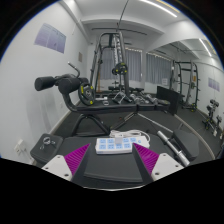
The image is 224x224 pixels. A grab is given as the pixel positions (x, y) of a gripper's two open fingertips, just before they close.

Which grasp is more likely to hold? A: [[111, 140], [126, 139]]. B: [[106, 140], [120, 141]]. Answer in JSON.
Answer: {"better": "A", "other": "finger_hits_object"}

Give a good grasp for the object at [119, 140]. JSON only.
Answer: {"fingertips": [[113, 140], [124, 139]]}

